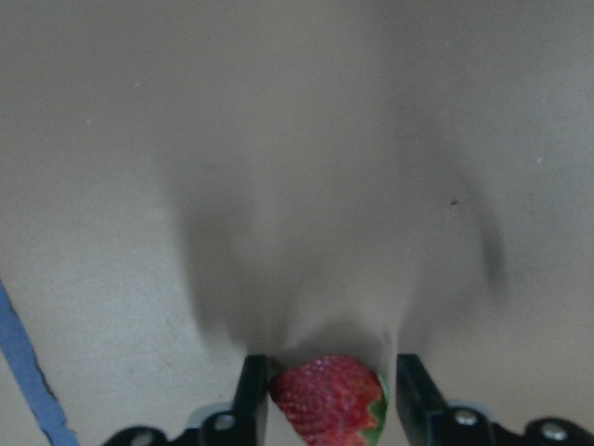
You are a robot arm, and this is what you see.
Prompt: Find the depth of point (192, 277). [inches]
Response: About 5.5 inches

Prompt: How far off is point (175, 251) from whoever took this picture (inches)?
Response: About 5.4 inches

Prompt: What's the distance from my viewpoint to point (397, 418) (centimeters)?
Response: About 16.4 centimeters

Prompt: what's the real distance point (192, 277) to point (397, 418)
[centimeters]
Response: About 9.5 centimeters

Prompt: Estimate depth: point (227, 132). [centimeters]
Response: About 12.9 centimeters

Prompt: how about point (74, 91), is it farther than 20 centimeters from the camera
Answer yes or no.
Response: No

